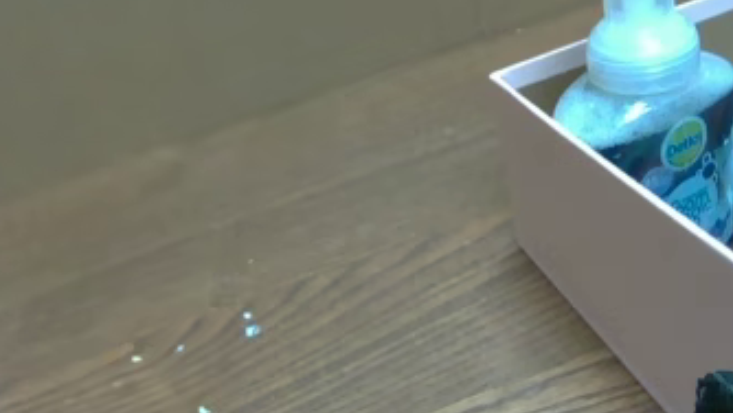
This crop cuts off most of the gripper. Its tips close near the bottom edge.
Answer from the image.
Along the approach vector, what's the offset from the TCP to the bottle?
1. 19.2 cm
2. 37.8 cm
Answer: 1
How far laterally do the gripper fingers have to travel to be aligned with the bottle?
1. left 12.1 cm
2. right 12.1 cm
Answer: 2
